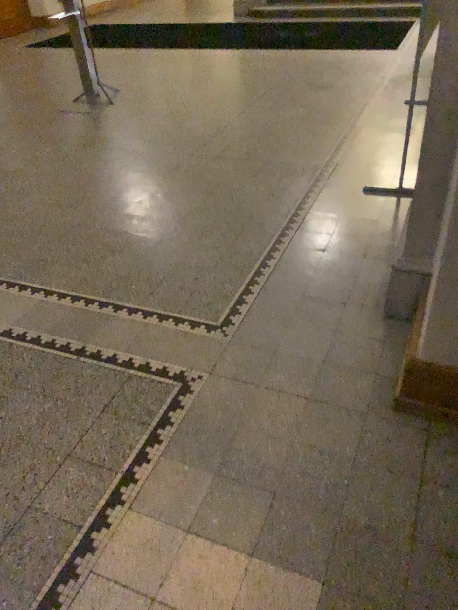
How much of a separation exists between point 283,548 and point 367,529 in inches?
9.6

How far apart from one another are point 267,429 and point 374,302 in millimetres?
850

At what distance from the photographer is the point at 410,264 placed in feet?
6.48

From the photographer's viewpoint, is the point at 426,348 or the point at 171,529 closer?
the point at 171,529

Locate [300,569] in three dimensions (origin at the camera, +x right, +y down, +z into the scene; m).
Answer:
(0.19, 0.72, 1.35)

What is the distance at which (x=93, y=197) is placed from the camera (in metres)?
3.39

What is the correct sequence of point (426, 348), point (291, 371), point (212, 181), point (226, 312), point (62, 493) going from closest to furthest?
point (62, 493) < point (426, 348) < point (291, 371) < point (226, 312) < point (212, 181)

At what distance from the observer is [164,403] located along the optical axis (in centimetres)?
187

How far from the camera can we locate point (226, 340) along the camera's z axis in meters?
2.12

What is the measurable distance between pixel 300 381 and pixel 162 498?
667 mm

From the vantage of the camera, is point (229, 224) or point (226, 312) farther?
point (229, 224)

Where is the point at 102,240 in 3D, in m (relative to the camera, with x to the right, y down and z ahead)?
(-0.72, -0.33, 2.90)

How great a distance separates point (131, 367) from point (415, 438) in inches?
43.1

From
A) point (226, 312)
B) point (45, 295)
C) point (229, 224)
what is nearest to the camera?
point (226, 312)

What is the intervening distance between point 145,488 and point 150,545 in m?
0.19

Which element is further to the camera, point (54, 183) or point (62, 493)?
point (54, 183)

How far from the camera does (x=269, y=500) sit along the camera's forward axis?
59.9 inches

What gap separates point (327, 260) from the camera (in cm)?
256

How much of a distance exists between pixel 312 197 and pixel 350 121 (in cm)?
147

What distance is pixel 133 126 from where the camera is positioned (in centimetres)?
462

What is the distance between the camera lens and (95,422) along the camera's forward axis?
72.0 inches

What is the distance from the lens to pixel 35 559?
4.69 ft

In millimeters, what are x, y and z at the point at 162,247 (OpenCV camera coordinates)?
(-362, -279, 2781)
